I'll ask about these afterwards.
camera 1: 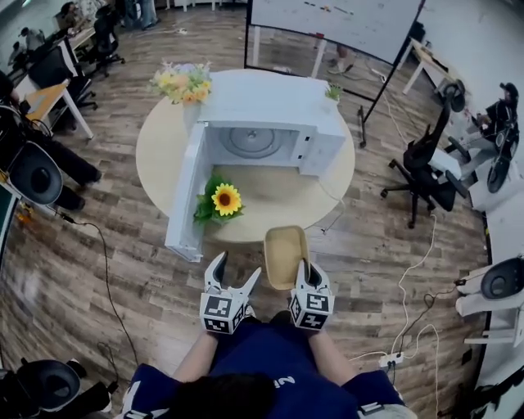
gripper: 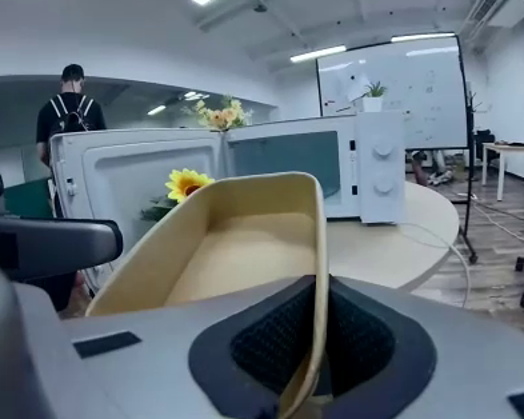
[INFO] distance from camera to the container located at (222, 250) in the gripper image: 175 millimetres.
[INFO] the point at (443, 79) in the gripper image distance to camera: 872 millimetres.
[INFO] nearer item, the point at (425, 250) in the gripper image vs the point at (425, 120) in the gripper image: The point at (425, 250) in the gripper image.
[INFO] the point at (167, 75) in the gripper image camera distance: 2883 millimetres.
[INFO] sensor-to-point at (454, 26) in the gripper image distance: 1704 millimetres.
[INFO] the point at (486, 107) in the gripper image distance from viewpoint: 2253 millimetres.
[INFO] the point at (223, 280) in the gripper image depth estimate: 158 millimetres.
